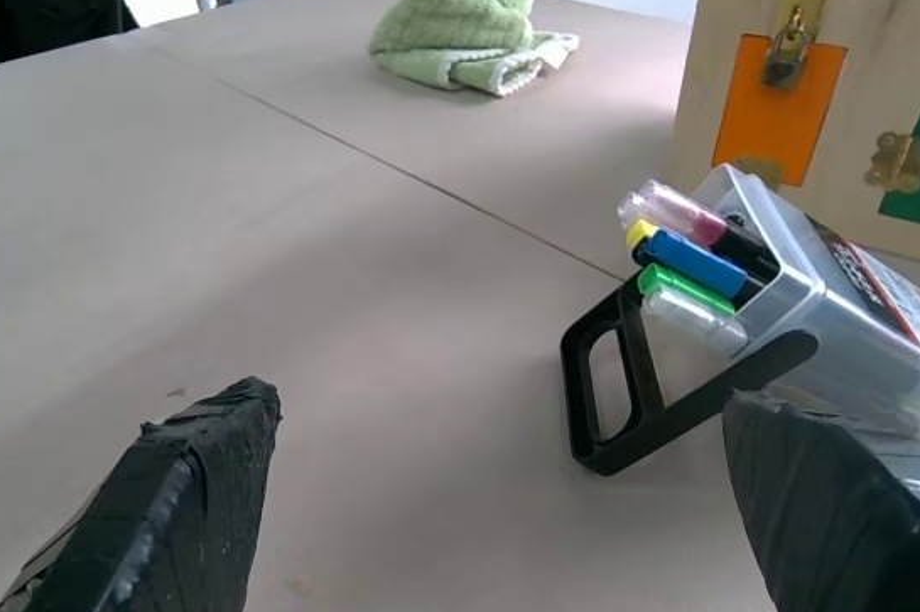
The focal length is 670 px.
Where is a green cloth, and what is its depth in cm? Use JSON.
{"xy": [458, 31], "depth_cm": 51.4}
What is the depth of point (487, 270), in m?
0.362
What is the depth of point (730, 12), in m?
0.327
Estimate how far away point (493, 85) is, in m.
0.503
